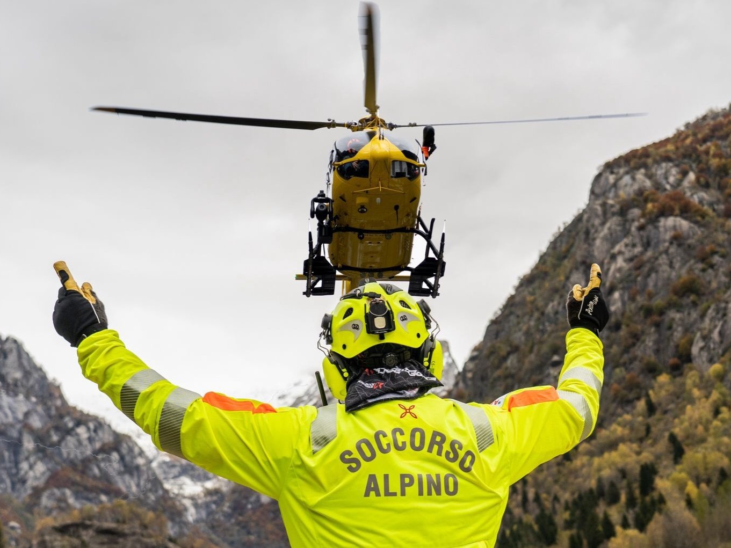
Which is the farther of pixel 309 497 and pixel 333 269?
pixel 333 269

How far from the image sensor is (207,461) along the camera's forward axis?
14.1ft

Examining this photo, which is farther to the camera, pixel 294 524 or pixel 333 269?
pixel 333 269

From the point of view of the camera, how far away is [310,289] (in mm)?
14905

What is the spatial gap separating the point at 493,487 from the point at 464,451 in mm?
271

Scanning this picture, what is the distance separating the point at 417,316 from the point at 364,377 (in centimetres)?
46

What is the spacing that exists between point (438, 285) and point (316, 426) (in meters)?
10.5

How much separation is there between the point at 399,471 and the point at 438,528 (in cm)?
33

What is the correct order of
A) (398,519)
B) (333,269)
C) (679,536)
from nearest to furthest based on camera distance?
(398,519) → (333,269) → (679,536)

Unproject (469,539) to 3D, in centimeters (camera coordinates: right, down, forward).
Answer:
(51, 131, 428)

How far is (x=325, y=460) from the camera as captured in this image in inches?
164

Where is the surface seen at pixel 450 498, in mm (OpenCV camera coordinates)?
(418, 1106, 4288)

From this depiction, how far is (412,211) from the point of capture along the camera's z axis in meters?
15.6

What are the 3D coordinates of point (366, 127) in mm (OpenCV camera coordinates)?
(23, -2848, 16964)

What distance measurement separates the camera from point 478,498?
4372 millimetres

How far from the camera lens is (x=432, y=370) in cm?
501

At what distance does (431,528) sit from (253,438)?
96cm

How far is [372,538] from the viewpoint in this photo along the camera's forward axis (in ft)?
13.5

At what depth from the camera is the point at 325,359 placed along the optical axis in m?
4.97

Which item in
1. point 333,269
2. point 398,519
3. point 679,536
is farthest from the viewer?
point 679,536

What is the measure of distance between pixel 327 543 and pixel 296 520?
0.65 feet

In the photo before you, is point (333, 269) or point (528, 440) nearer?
point (528, 440)

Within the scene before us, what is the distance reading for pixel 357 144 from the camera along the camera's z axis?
51.0ft
